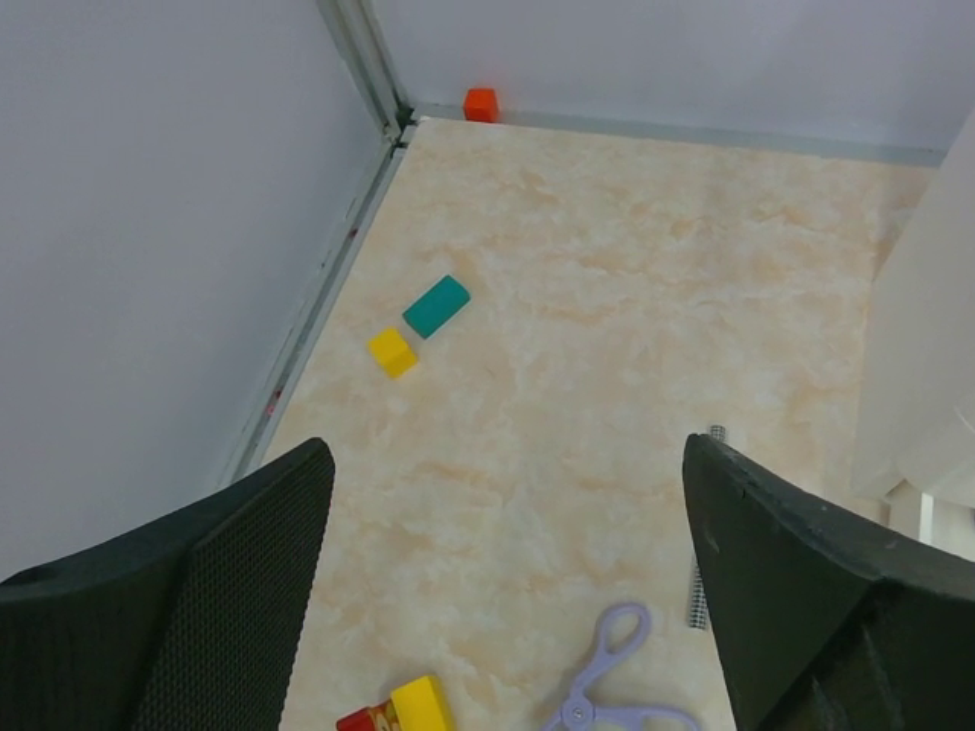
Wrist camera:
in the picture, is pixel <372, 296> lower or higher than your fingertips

Pixel <372, 296> is higher in the picture.

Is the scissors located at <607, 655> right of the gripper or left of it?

The scissors located at <607, 655>? right.

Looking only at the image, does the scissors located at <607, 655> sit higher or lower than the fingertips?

The scissors located at <607, 655> is lower in the image.

